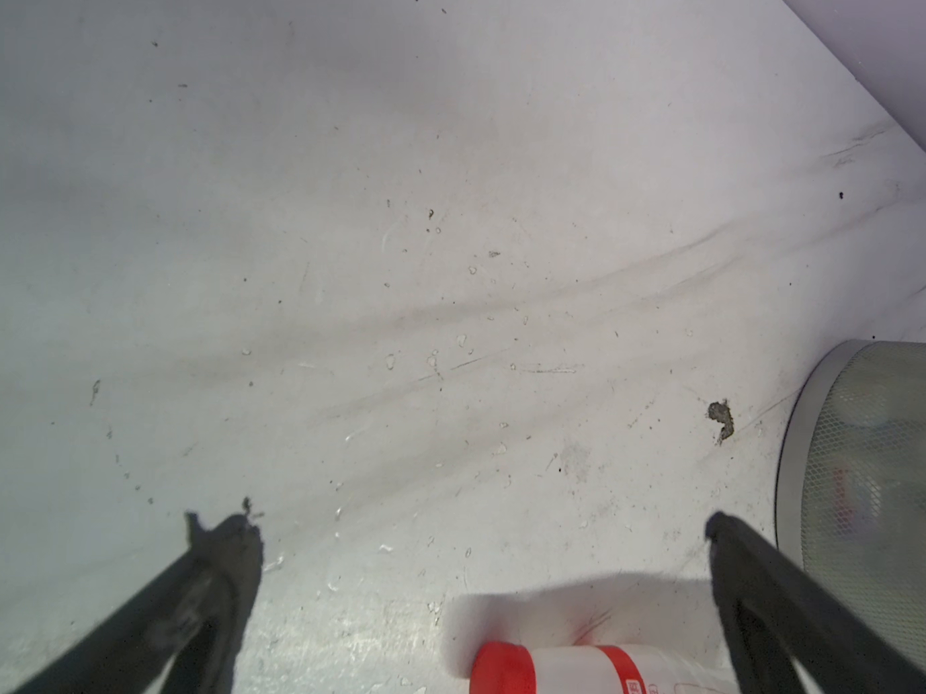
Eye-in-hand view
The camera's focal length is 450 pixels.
Side of the bottle near (631, 668) with respect to the end effector: left or right? Right.
Quick one: in the hand's frame, is the bottle near (631, 668) up or down from the tool line, and how far? Down: 16.3 cm.
how far in front of the tool tip is the bottle near (631, 668), along the approach ~5.3 cm.
